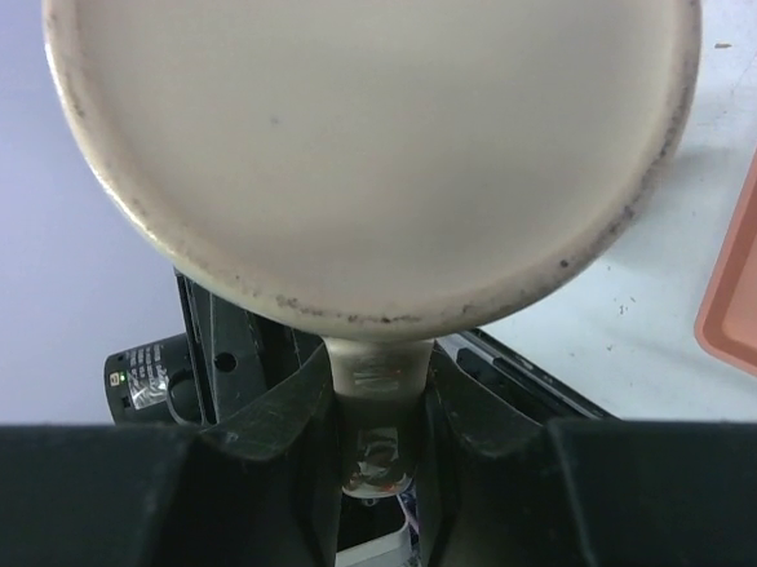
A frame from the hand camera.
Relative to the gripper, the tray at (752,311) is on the right.
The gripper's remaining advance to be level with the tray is 14.2 cm.
